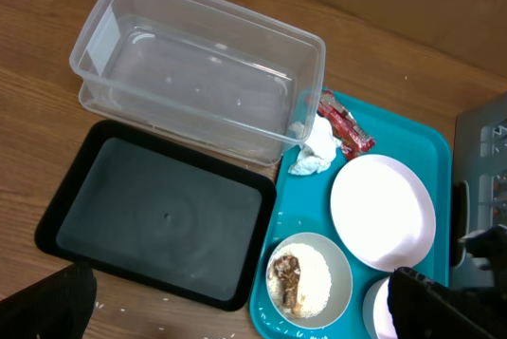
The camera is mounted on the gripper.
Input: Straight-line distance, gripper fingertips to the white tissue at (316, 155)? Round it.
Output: The gap from the gripper tips to the white tissue at (316, 155) is around 41 centimeters.
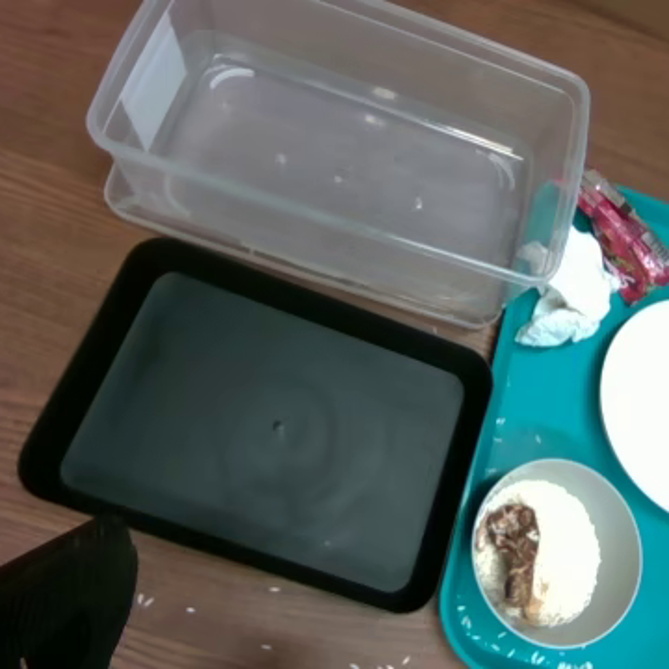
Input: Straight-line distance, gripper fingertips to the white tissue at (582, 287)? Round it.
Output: The gap from the gripper tips to the white tissue at (582, 287) is around 41 centimeters.
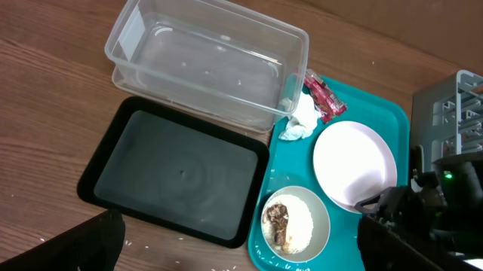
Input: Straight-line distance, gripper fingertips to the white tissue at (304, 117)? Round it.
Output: The gap from the gripper tips to the white tissue at (304, 117) is around 41 centimeters.
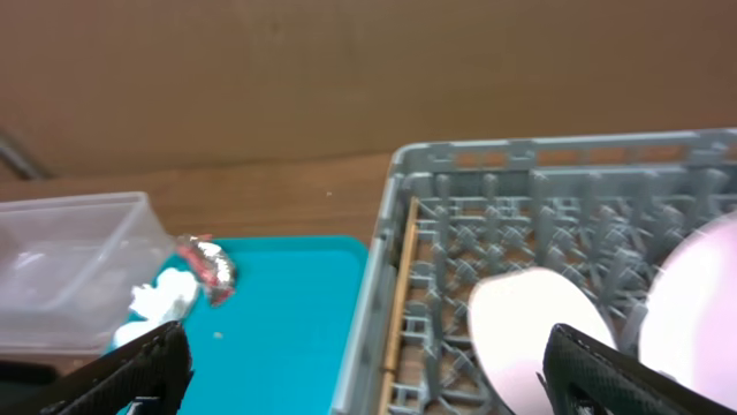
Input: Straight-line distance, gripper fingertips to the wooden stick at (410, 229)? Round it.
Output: The gap from the gripper tips to the wooden stick at (410, 229) is around 37 centimeters.
